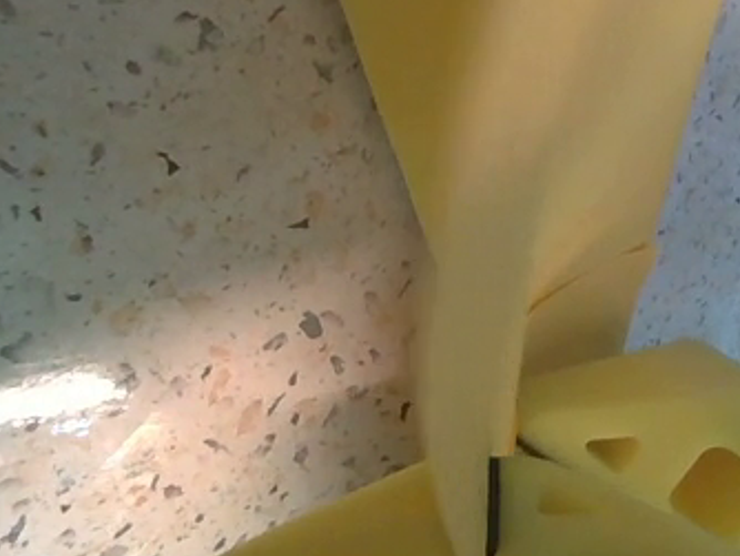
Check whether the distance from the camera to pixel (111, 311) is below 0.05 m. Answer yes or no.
No
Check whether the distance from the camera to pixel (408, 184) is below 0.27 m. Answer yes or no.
Yes
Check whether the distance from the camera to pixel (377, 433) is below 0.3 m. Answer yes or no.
Yes
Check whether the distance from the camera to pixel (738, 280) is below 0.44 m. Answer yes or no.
Yes
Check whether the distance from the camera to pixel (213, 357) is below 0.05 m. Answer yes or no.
No
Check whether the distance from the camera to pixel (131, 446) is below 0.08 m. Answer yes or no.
No
